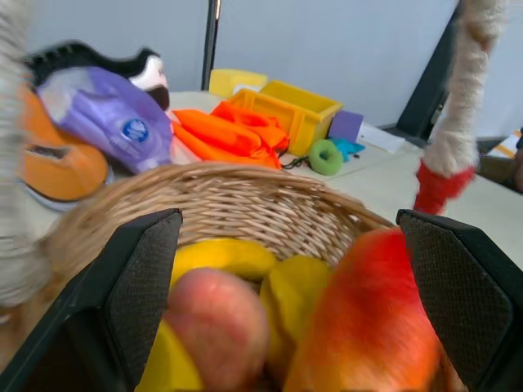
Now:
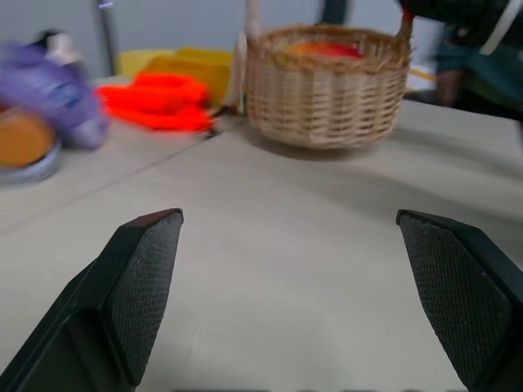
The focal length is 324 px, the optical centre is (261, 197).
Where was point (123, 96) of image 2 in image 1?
[199, 126]
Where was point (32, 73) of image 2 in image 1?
[103, 105]
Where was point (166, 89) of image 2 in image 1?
[244, 129]
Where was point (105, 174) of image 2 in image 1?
hidden
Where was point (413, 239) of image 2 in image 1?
on the gripper
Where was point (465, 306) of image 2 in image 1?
on the gripper
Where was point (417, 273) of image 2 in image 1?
on the gripper
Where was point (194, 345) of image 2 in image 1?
out of view
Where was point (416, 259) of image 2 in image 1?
on the gripper
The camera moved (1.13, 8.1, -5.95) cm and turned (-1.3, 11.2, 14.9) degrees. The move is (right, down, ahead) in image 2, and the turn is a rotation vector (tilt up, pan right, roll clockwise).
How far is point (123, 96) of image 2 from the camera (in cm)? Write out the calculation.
In image 1: (199, 126)
Lens distortion: small
With the camera's turn undone = (199, 126) rotated by (1.3, -11.2, -14.9) degrees = (111, 142)
Shift in y = 142 - 96 = 46 px
Pixels from centre = 142 - 197 = -55 px
Depth = (focal length * move down - pixels from centre * move ahead) / shift = (324 * 8.1 - (-55) * (-5.95)) / 46 = (2624.4 - 327.25) / 46 = 2297.15 / 46 = 49.9 cm
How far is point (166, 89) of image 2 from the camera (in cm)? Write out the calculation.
In image 1: (244, 129)
Lens distortion: small
With the camera's turn undone = (244, 129) rotated by (1.3, -11.2, -14.9) degrees = (161, 134)
Shift in y = 134 - 89 = 45 px
Pixels from centre = 134 - 197 = -63 px
Depth = (focal length * move down - pixels from centre * move ahead) / shift = (324 * 8.1 - (-63) * (-5.95)) / 45 = (2624.4 - 374.85) / 45 = 2249.55 / 45 = 50.0 cm
